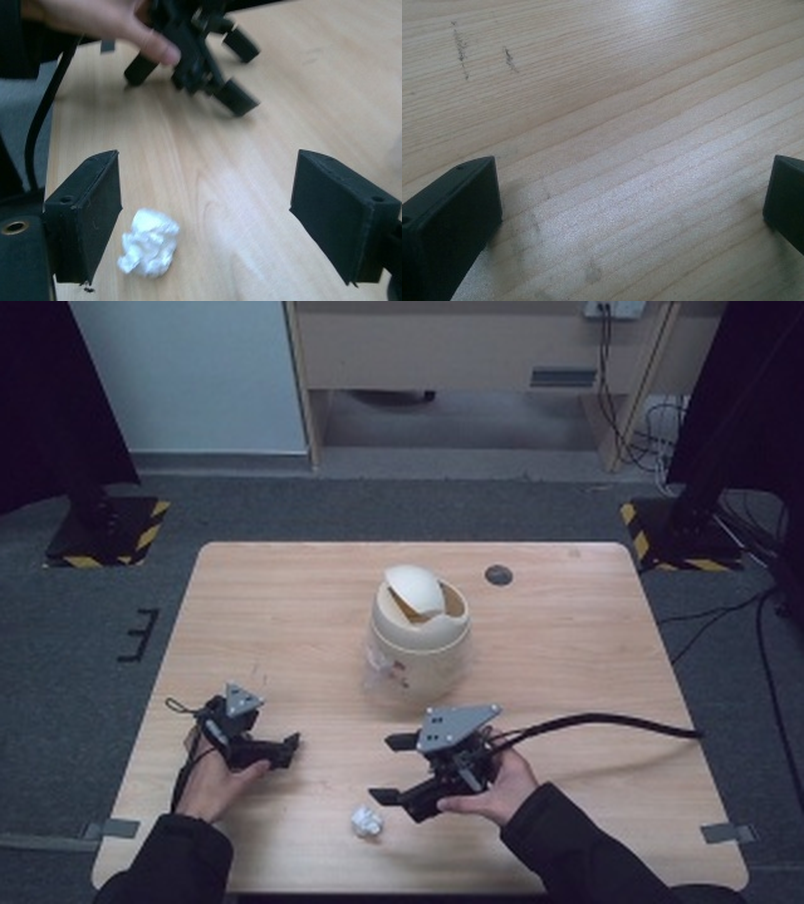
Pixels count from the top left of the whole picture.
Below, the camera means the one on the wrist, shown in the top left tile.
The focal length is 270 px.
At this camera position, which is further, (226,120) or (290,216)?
(226,120)

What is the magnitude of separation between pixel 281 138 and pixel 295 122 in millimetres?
27

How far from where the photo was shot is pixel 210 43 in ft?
1.205

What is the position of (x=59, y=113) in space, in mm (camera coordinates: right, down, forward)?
(-156, -41, 292)

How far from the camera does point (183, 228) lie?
196 mm

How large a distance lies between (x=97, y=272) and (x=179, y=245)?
5.8 centimetres

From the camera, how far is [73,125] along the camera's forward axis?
277mm

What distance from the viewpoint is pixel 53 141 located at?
10.40 inches

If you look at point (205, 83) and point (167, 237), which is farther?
point (205, 83)

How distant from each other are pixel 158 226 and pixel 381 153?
18.9cm

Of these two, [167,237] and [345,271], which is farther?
[167,237]

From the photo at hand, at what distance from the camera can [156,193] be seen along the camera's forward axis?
0.712ft

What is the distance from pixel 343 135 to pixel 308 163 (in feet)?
0.587

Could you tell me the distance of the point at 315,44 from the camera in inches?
13.66

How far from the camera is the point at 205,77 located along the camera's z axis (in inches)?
8.79

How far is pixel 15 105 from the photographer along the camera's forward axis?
1349mm

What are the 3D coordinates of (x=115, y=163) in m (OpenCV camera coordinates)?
(-0.030, 0.005, 0.093)
